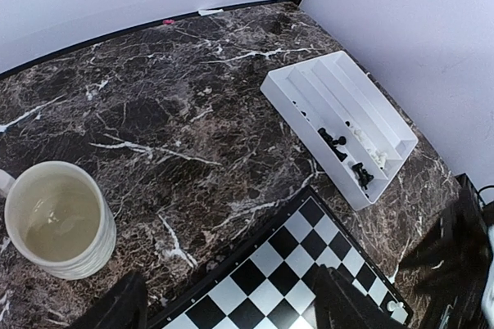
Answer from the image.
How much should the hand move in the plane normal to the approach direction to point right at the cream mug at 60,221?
It's 17.7 cm to the left and 9.7 cm down in the gripper's frame.

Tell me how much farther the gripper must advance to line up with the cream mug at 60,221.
Approx. 13.2 cm.

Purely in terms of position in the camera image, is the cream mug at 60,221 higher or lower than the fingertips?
The cream mug at 60,221 is higher in the camera image.

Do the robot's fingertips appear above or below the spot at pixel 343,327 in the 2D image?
In the 2D image, the robot's fingertips are above the spot at pixel 343,327.

